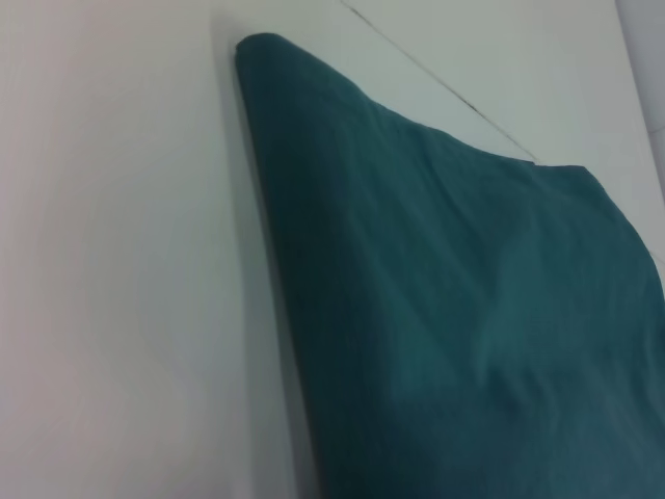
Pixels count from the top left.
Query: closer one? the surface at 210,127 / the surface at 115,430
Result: It looks like the surface at 115,430 is nearer.
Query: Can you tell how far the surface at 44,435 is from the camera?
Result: The depth is 15.1 cm.
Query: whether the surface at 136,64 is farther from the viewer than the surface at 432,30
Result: nope
